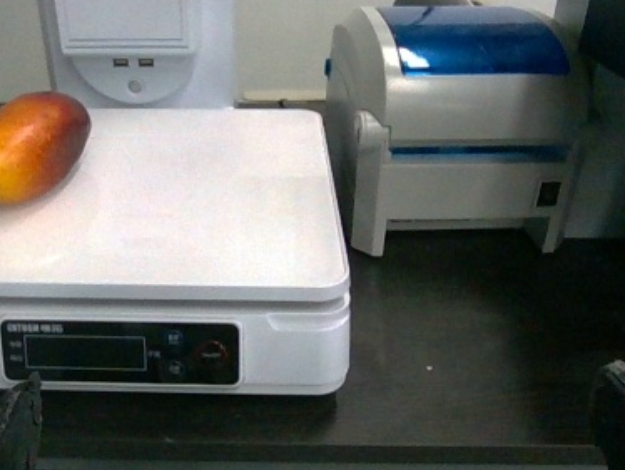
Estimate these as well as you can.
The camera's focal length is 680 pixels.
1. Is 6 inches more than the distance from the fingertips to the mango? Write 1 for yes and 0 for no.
0
